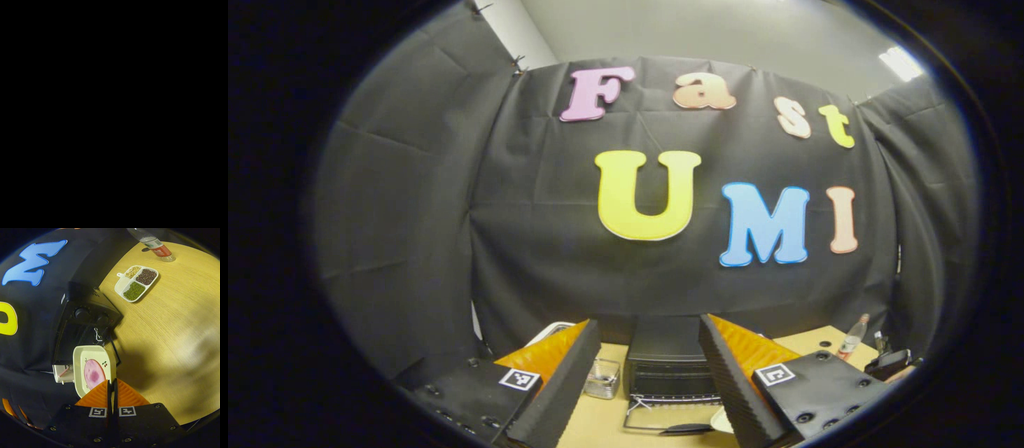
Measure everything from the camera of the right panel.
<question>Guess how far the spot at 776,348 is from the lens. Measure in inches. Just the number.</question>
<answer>3.0</answer>
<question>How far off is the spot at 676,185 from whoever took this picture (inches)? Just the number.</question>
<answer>26.8</answer>
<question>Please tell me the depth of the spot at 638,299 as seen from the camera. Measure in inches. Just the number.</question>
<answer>27.6</answer>
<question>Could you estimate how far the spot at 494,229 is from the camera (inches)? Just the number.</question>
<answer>27.8</answer>
